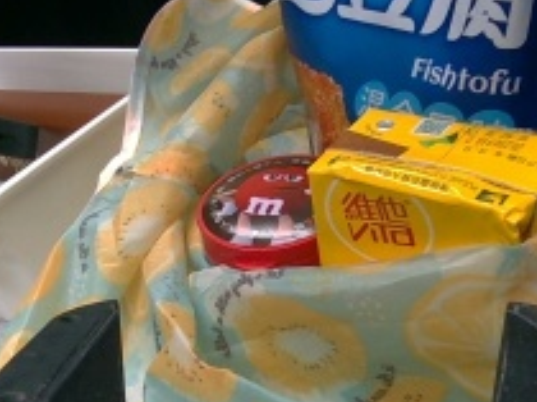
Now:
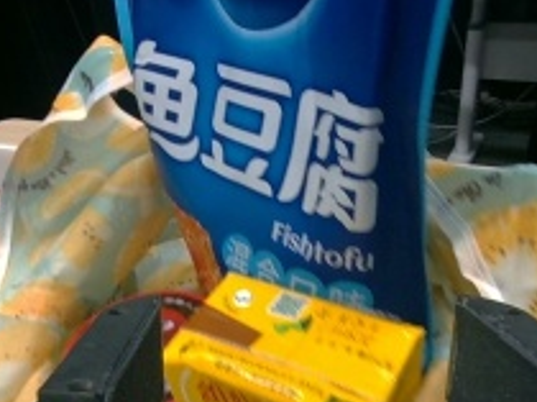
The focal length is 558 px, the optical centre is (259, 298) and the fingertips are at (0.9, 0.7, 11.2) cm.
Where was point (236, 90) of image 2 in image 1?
out of view
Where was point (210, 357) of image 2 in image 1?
[358, 166]
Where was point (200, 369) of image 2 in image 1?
[348, 177]
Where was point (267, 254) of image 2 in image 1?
[404, 95]
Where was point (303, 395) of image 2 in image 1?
[454, 189]
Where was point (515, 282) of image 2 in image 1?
out of view
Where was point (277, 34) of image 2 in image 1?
out of view
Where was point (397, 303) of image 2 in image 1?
out of view
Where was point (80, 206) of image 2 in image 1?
[207, 81]
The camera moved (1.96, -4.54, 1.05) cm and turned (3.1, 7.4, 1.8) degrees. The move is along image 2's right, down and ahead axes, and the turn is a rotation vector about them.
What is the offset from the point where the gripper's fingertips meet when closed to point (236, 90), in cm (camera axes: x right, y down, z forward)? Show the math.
Same point in image 1: out of view, so can't triangulate
Estimated depth ≈ 18.1 cm
Right of the camera = (x − centre x) × depth / focal length = (236 − 259) × 18.1 / 558 = -0.7 cm
Down from the camera = (y − centre y) × depth / focal length = (90 − 298) × 18.1 / 558 = -6.7 cm
Offset = (right, down, depth) − fingertips = (-0.7, -6.7, 18.1) − (0.9, 0.7, 11.2) = (-1.6, -7.4, 6.9) cm
Is that point where the fingertips would close? no
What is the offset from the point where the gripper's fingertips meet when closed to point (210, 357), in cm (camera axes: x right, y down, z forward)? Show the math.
Same point in image 1: (358, 166)
Lens distortion: small
With the camera's turn undone = (358, 166) rotated by (-3.1, -7.4, -1.8) degrees = (281, 197)
Disparity in y = 197 − 357 = -160 px
Pixels from centre = 197 − 298 = -101 px
Depth = (focal length × move down − pixels from centre × move ahead) / disparity = (558 × (-4.54) − (-101) × 1.05) / (-160) = (-2533.32 − (-106.05)) / (-160) = -2427.27 / (-160) = 15.2 cm
Right of the camera = (x − centre x) × depth / focal length = (210 − 259) × 15.2 / 558 = -1.3 cm
Down from the camera = (y − centre y) × depth / focal length = (357 − 298) × 15.2 / 558 = 1.6 cm
Offset = (right, down, depth) − fingertips = (-1.3, 1.6, 15.2) − (0.9, 0.7, 11.2) = (-2.2, 0.9, 4.0) cm
Is that point where the fingertips would close? no
